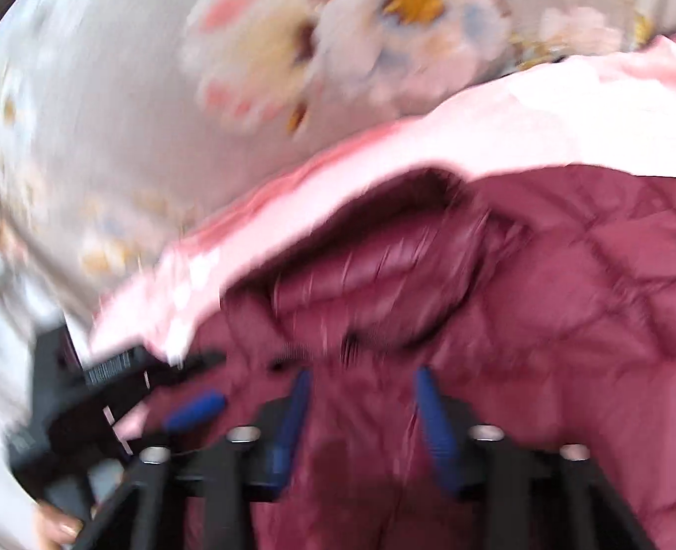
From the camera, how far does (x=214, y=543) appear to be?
42 mm

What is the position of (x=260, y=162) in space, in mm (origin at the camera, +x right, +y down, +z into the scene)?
(-101, -145, 369)

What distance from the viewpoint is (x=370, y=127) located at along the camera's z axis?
1.134 ft

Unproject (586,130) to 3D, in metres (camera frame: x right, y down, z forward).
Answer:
(0.249, -0.158, 0.211)

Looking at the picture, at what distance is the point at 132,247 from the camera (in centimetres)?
49.1

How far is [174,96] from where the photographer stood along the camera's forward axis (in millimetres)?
269

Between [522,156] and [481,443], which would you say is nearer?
[481,443]

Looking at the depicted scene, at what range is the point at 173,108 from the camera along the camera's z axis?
0.281m

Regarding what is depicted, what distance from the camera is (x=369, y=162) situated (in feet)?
1.314

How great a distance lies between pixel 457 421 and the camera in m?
0.078

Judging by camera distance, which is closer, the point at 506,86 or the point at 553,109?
the point at 553,109

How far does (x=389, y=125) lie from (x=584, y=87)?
0.855ft

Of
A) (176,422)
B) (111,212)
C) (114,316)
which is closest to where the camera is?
(176,422)

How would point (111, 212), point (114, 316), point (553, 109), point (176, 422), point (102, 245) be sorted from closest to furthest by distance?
point (176, 422) < point (553, 109) < point (111, 212) < point (102, 245) < point (114, 316)

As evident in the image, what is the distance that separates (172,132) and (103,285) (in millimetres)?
463

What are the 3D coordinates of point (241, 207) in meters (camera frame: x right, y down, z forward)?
(-0.146, -0.103, 0.440)

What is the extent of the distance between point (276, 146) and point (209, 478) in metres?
0.360

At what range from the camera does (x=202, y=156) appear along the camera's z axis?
0.346m

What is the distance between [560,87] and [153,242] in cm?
67.2

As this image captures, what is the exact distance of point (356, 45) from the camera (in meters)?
0.254

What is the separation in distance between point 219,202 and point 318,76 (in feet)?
0.764

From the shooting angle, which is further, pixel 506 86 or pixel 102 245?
pixel 102 245

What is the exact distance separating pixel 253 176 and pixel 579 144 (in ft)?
1.278
